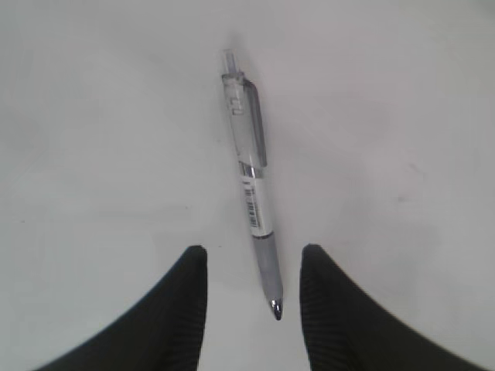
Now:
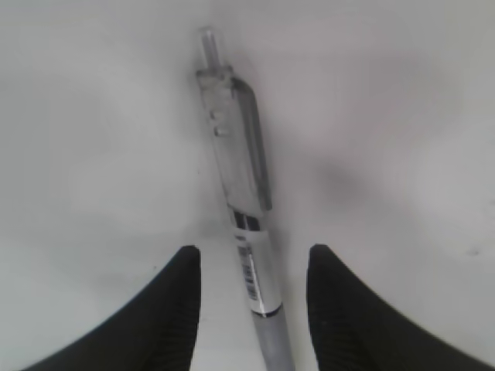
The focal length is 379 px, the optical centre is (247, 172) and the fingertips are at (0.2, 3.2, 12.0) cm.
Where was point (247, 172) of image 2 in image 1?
[252, 139]
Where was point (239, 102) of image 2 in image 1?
[247, 94]
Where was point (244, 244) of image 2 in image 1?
[249, 187]
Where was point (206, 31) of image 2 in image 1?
[228, 51]
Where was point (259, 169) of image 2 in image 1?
[259, 138]
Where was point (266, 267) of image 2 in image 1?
[264, 204]
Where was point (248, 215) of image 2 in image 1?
[252, 167]
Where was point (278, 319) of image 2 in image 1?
[270, 242]
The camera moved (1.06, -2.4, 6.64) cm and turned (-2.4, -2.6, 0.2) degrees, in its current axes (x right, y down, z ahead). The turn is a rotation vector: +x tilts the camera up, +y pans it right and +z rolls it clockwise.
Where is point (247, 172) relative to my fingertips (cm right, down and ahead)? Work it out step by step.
Match in image 1: (252, 139)
Lens distortion: small
With the camera's turn undone = (252, 139) rotated by (2.4, 2.6, -0.2) degrees = (269, 123)
Shift in y = 123 − 172 = -49 px
Pixels from centre = 123 − 172 = -49 px
Depth = (focal length × move down − pixels from centre × move ahead) / shift = (379 × (-2.4) − (-49) × 6.64) / (-49) = (-909.6 − (-325.36)) / (-49) = -584.24 / (-49) = 11.9 cm
Right of the camera = (x − centre x) × depth / focal length = (247 − 247) × 11.9 / 379 = 0.0 cm
Down from the camera = (y − centre y) × depth / focal length = (172 − 172) × 11.9 / 379 = 0.0 cm
Offset = (right, down, depth) − fingertips = (0.0, 0.0, 11.9) − (0.2, 3.2, 12.0) = (-0.2, -3.2, -0.1) cm
Between the fingers? no
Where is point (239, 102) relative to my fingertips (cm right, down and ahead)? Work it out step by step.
Match in image 1: (247, 94)
Lens distortion: small
With the camera's turn undone = (247, 94) rotated by (2.4, 2.6, -0.2) degrees = (264, 77)
Shift in x = 264 − 239 = 25 px
Pixels from centre = 264 − 247 = 17 px
Depth = (focal length × move right − pixels from centre × move ahead) / shift = (379 × 1.06 − 17 × 6.64) / 25 = (401.74 − 112.88) / 25 = 288.86 / 25 = 11.6 cm
Right of the camera = (x − centre x) × depth / focal length = (239 − 247) × 11.6 / 379 = -0.2 cm
Down from the camera = (y − centre y) × depth / focal length = (102 − 172) × 11.6 / 379 = -2.1 cm
Offset = (right, down, depth) − fingertips = (-0.2, -2.1, 11.6) − (0.2, 3.2, 12.0) = (-0.4, -5.3, -0.4) cm
Between the fingers? no
